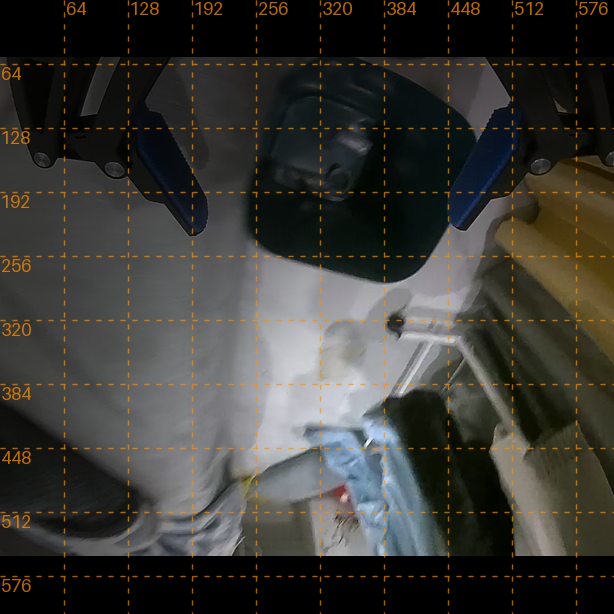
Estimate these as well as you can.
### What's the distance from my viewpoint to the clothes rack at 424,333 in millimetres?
727 mm.

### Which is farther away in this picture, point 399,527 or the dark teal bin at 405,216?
Point 399,527.

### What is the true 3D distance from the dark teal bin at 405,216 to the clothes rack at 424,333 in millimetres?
424 mm.

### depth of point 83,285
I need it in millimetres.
143 mm.

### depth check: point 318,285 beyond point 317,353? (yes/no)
No.

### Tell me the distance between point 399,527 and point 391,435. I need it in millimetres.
320 mm.

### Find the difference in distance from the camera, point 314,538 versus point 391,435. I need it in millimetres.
213 mm.

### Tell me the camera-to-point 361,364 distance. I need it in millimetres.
849 mm.

